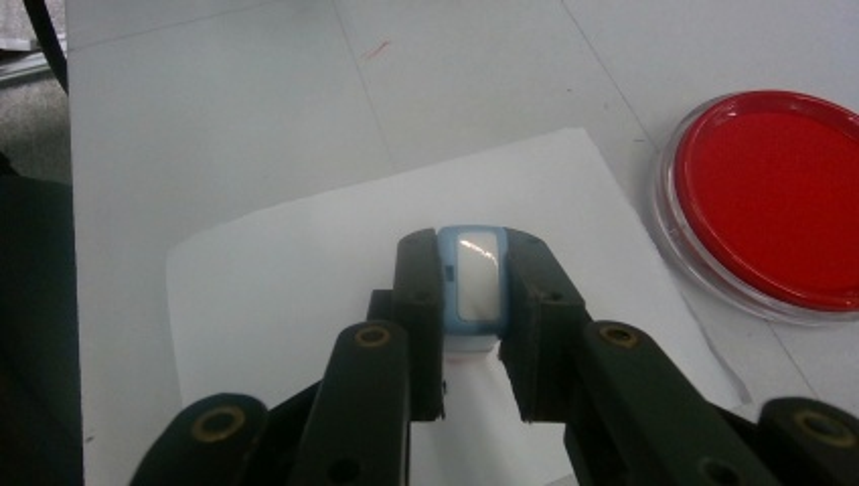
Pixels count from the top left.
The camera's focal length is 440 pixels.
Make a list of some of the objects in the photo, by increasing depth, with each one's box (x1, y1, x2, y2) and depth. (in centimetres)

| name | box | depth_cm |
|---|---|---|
| white paper sheet | [168, 130, 739, 486] | 13.5 |
| red round lid container | [656, 91, 859, 324] | 13.6 |

